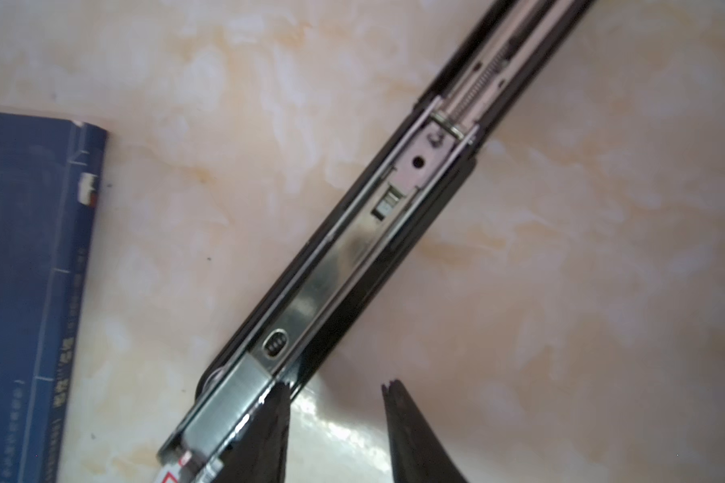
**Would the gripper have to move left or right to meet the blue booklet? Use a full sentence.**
To bring the tool in line with the blue booklet, nudge it left.

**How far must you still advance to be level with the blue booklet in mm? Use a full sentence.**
Along the tool axis, the blue booklet sits beyond the tool tip by 76 millimeters.

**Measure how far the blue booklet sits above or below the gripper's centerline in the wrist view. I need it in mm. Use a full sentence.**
Looking through the wrist camera, the vertical separation between the gripper's forward line and the blue booklet is 61 millimeters up.

